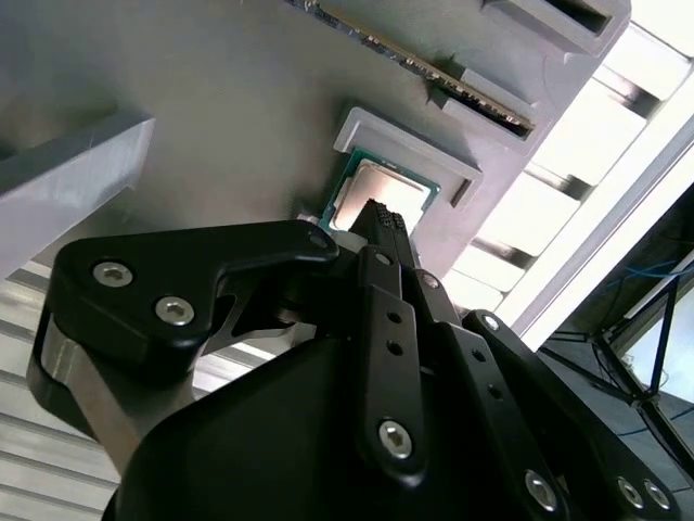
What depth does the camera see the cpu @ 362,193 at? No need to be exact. The camera is separated from the cpu @ 362,193 by 7 inches.
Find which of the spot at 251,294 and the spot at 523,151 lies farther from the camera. Ranking the spot at 251,294 and the spot at 523,151 by depth, the farther comes out as the spot at 523,151.
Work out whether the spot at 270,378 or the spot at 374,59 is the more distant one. Comparing the spot at 374,59 and the spot at 270,378, the more distant object is the spot at 374,59.
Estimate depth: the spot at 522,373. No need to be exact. Measured from the camera, the spot at 522,373 is 4 inches away.
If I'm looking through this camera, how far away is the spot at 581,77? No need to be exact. The distance between the lens and the spot at 581,77 is 6 inches.
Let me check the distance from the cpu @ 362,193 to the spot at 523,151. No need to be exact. The Euclidean distance from the cpu @ 362,193 to the spot at 523,151 measures 2 inches.
